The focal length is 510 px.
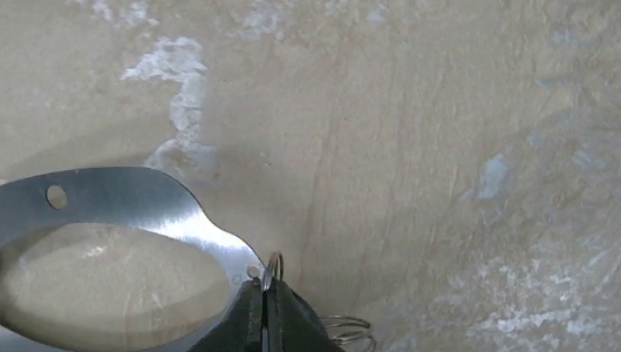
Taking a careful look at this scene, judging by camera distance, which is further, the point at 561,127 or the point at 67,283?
the point at 67,283

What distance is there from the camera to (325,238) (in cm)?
18.9

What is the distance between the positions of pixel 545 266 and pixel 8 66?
0.219m

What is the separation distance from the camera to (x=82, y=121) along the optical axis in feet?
0.646

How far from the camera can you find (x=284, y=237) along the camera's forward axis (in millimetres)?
191

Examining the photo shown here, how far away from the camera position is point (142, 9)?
193 mm

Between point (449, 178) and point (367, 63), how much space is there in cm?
5.0

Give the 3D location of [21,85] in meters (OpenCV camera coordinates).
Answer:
(-0.118, -0.037, 0.199)

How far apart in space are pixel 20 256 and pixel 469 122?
0.185 meters

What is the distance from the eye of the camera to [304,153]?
189mm

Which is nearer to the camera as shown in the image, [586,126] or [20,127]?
[586,126]

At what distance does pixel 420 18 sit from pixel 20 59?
0.513 feet

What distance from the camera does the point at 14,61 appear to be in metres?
0.199

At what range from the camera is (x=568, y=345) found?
0.182m

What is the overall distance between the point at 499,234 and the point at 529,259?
13 mm

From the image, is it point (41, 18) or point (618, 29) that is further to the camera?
point (41, 18)

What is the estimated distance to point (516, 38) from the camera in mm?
180

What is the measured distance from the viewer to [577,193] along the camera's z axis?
18.0 centimetres

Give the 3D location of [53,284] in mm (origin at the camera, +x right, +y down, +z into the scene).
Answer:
(-107, 45, 201)

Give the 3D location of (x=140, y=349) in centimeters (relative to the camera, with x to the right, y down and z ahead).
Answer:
(-6.9, 7.0, 19.9)
